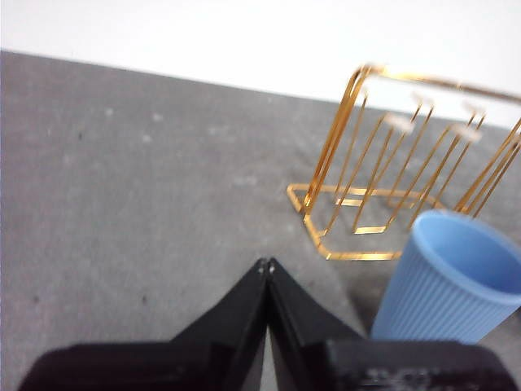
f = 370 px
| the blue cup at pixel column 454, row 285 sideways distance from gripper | 11.1 centimeters to the right |
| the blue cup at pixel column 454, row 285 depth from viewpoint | 21.9 centimeters |
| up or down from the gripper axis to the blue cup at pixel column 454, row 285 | down |
